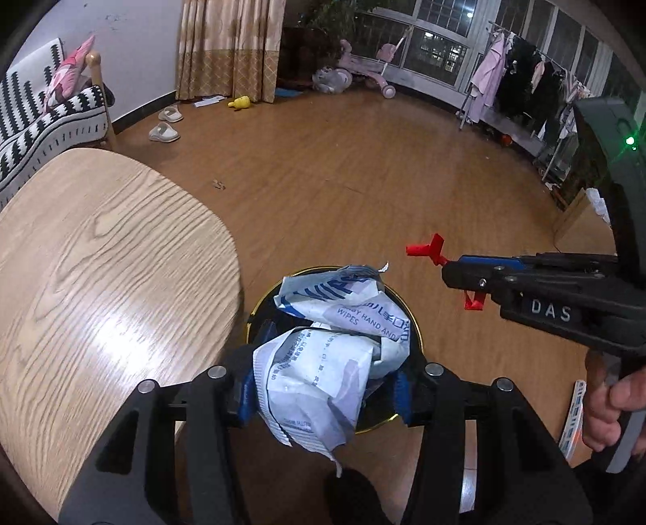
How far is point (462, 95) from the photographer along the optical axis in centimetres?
202.2

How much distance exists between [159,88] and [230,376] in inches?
85.10

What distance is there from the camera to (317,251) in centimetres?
72.4

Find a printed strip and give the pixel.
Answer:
(575,416)

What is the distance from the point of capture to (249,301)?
596 mm

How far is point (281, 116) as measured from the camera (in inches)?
50.95

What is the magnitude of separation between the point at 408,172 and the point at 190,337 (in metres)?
1.20

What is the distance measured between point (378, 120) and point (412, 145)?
35.1 cm

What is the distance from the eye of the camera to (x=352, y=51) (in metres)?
1.75

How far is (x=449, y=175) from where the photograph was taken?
118.0 cm

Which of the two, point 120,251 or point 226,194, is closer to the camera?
point 120,251

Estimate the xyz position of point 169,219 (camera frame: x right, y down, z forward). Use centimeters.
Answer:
(-10.8, -3.0, 14.9)

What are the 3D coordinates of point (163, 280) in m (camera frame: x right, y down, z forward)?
(-0.092, 0.011, 0.122)

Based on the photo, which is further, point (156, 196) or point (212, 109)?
point (212, 109)

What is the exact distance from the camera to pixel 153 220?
5.77 inches

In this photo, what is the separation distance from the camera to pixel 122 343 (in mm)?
95

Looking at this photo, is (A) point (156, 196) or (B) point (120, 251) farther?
(A) point (156, 196)

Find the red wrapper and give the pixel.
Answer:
(428, 248)

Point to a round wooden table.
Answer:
[101,274]

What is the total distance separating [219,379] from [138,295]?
0.09 meters
